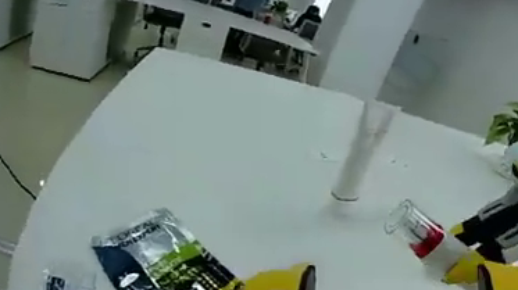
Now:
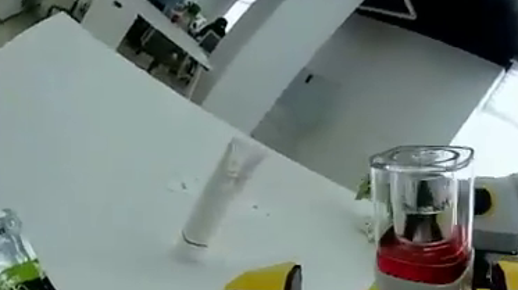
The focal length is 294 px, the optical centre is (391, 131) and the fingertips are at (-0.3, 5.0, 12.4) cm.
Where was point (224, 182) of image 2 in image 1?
[365, 139]
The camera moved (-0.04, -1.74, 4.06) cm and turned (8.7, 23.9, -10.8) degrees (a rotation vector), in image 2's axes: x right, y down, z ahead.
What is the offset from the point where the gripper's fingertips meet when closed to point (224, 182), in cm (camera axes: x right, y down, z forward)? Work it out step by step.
Same point in image 1: (365, 139)
Lens distortion: too large to triangulate
Depth: about 30.6 cm
Right of the camera: about -20.0 cm
Down from the camera: about 6.1 cm
From the fingertips = (right, down, depth) - fingertips = (-20.0, 6.1, 30.6) - (-0.3, 5.0, 12.4) = (-19.7, 1.1, 18.2) cm
If I closed now, would that point be between the fingertips? no
